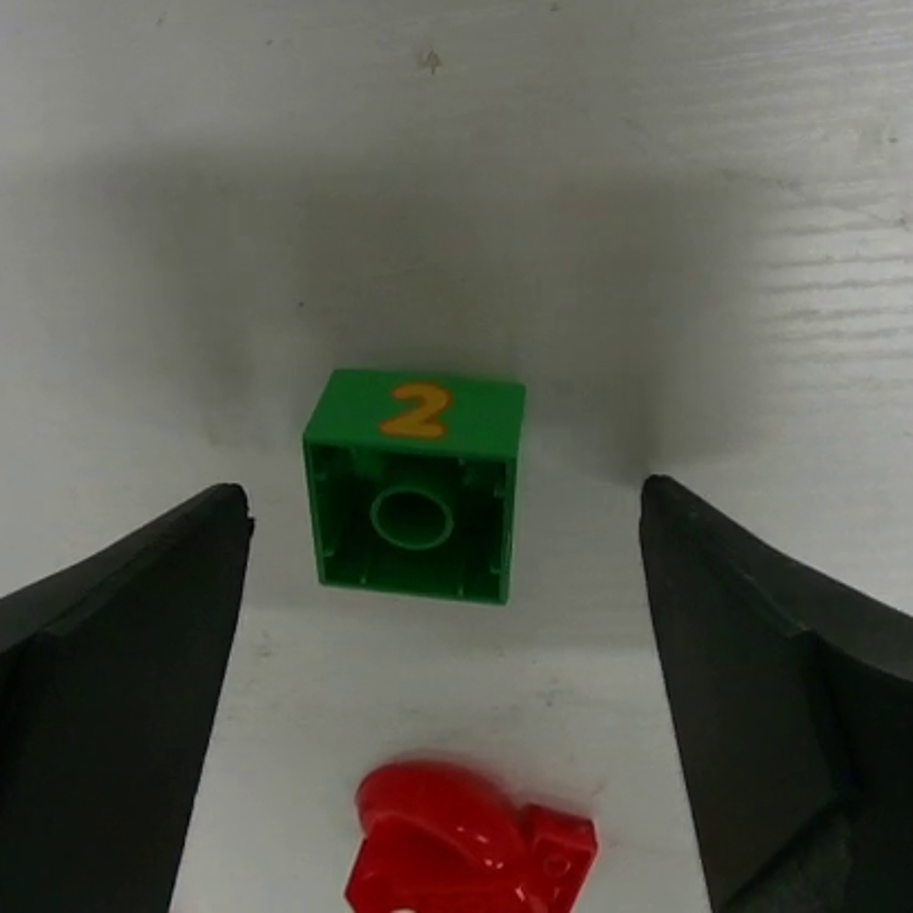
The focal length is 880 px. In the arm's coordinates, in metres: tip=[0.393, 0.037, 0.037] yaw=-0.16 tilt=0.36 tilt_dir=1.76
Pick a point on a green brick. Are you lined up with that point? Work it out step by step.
Green brick: at (408, 468)
Spot straight below the gripper: (443, 498)
Gap right in the picture ≈ -0.004 m
Gap up in the picture ≈ 0.013 m
Picture right, in the arm's axes = (cos(yaw), sin(yaw)) = (cos(-0.16), sin(-0.16)) = (0.987, -0.159)
Picture up, in the arm's axes = (-sin(yaw), cos(yaw)) = (0.159, 0.987)
Move = gap right * picture right + gap up * picture up = -0.004 * (0.987, -0.159) + 0.013 * (0.159, 0.987) = (-0.002, 0.013) m
Target = tip + move = (0.393, 0.037) + (-0.002, 0.013) = (0.391, 0.050) m
Distance to move = sqrt((-0.002)^2 + 0.013^2) = 0.013 m
Lined up (within 0.02 m)? 0.013 < 0.02, so yes
